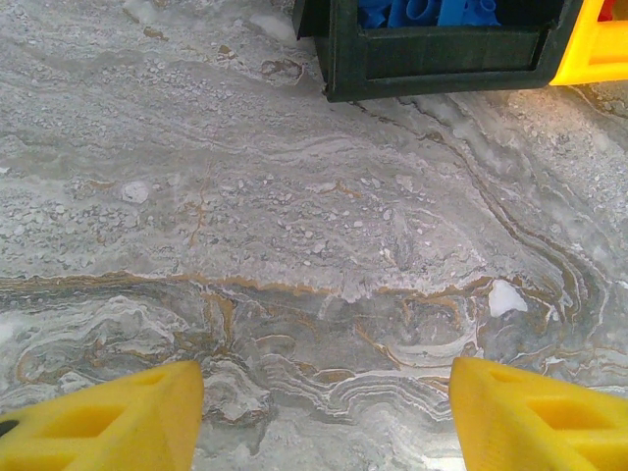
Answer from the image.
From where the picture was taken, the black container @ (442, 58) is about 17.3 centimeters away.
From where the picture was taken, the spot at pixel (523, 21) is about 19.3 centimeters away.
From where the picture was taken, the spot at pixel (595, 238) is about 21.2 centimeters away.
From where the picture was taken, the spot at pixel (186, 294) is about 15.8 centimeters away.
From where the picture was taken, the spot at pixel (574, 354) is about 19.0 centimeters away.
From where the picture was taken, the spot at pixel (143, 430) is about 6.5 centimeters away.
